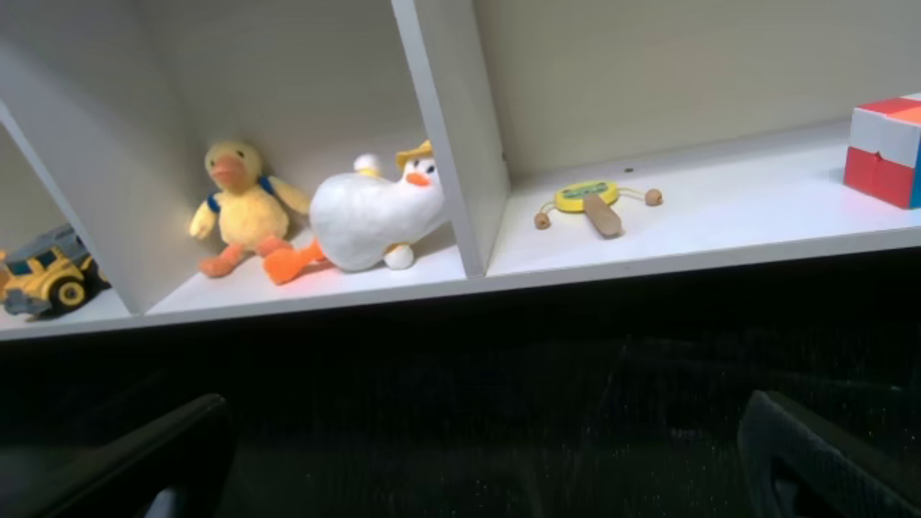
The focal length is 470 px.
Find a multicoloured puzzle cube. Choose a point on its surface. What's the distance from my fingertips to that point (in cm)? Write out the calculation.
Where the fingertips would meet: pixel (459, 430), depth ≈ 9.7 cm
Multicoloured puzzle cube: pixel (884, 158), depth ≈ 27.8 cm
Forward = object depth - fingertip depth = 27.8 - 9.7 = 18.1 cm
Right of the fingertips ≈ 25.3 cm
Down from the fingertips ≈ -9.7 cm
Distance = √(forward² + right² + down²) = √(18.1² + 25.3² + (-9.7)²) = 32.6 cm
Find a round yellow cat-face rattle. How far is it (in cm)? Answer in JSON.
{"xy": [590, 196], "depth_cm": 37.4}
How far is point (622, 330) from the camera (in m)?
0.372
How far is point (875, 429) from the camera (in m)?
0.255
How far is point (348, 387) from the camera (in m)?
0.395
